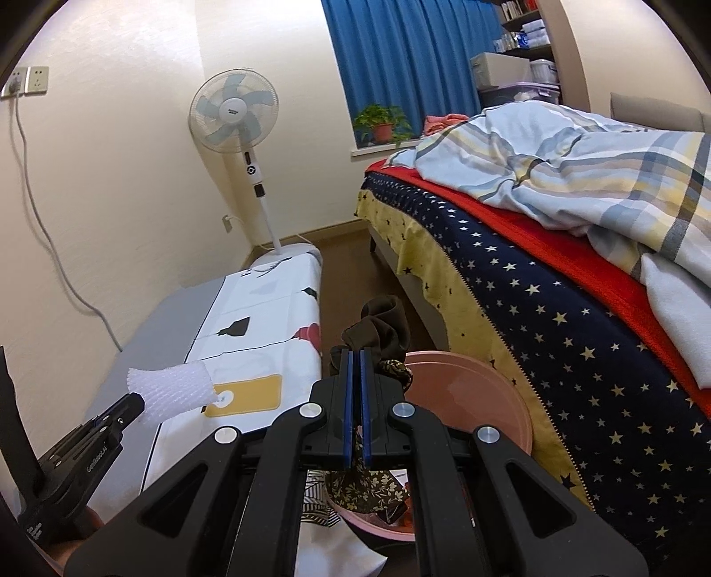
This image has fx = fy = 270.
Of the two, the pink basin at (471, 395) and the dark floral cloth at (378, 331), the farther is the pink basin.
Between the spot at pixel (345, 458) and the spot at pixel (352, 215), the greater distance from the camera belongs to the spot at pixel (352, 215).
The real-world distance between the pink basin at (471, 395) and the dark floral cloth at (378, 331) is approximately 27.6 centimetres.
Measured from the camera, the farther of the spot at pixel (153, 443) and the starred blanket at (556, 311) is the spot at pixel (153, 443).
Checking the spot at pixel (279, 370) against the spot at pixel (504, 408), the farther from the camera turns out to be the spot at pixel (279, 370).
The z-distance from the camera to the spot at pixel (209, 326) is 47.9 centimetres.
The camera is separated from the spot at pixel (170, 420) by 28.6 centimetres.
